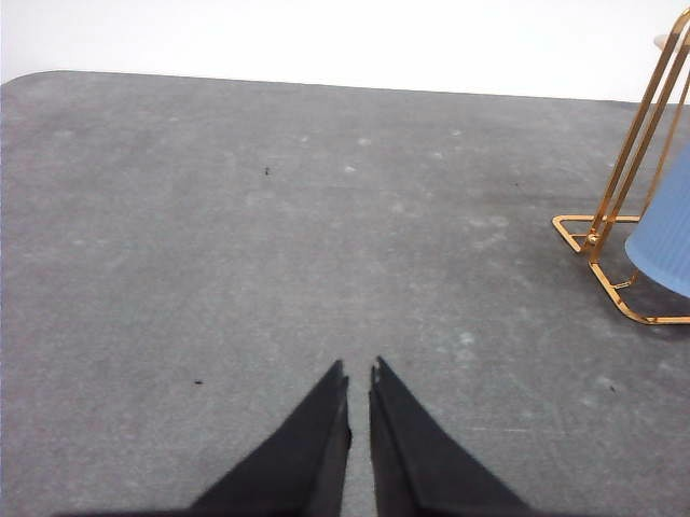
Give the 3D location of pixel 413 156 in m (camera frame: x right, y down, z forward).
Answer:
(0.057, -0.106, 0.510)

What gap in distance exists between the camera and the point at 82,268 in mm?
322

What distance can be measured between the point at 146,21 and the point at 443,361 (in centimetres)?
60.8

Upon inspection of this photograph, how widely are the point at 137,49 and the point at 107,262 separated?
452 millimetres

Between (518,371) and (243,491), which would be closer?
(243,491)

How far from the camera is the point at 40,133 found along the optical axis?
49.5 centimetres

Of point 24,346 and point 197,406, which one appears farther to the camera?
point 24,346

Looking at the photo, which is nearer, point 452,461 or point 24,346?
point 452,461

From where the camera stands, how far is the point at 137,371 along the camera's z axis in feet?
0.84

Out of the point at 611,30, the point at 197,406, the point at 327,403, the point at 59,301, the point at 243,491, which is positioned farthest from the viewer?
the point at 611,30

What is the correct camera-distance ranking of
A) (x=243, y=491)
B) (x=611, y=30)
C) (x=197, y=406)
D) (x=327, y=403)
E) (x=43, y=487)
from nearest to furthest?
(x=243, y=491) → (x=327, y=403) → (x=43, y=487) → (x=197, y=406) → (x=611, y=30)

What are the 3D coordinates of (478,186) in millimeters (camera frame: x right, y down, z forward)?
(112, -67, 461)

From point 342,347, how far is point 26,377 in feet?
0.53

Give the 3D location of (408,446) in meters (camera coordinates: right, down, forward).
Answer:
(0.008, 0.032, 0.084)

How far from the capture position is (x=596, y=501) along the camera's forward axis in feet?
0.71

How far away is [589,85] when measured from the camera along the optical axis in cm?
69.9

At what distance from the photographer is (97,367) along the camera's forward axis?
10.08 inches

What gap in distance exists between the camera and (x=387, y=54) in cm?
66.8

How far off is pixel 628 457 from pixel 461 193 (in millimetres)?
266

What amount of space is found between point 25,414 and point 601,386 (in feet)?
0.96

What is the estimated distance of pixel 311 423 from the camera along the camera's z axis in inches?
3.63

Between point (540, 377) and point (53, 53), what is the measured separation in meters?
0.72

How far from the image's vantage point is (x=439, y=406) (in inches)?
9.88
